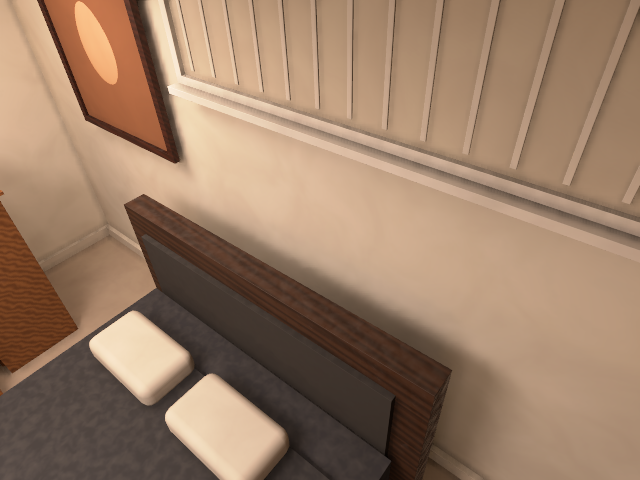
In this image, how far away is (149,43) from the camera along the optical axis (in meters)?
2.128

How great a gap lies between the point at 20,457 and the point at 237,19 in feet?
6.671

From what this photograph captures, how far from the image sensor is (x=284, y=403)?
6.873ft

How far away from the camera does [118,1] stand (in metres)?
2.018

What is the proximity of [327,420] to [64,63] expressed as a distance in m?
2.557

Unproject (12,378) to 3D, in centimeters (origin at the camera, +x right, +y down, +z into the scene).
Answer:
(-203.5, 91.7, 292.9)

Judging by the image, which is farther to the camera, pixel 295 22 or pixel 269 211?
pixel 269 211

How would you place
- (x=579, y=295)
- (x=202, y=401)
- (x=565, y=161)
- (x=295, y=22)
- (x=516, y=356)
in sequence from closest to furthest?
(x=565, y=161), (x=579, y=295), (x=295, y=22), (x=516, y=356), (x=202, y=401)

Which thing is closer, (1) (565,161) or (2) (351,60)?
(1) (565,161)

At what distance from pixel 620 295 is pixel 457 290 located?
1.757 ft

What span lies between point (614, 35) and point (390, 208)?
0.882 metres

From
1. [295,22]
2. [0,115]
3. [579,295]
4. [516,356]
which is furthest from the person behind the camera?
[0,115]

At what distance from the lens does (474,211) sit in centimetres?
145.6

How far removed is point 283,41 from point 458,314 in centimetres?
121.8

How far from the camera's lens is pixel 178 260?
89.22 inches

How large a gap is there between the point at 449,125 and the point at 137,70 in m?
1.671

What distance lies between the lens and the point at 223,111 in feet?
6.137

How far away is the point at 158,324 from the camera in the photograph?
2489mm

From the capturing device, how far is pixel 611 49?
0.971 meters

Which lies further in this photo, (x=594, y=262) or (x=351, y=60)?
(x=351, y=60)

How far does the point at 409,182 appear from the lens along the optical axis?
1.565 meters

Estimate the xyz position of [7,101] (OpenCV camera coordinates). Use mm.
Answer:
(-2165, -959, 3066)

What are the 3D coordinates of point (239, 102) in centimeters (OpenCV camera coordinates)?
(-33.6, -57.4, 184.8)
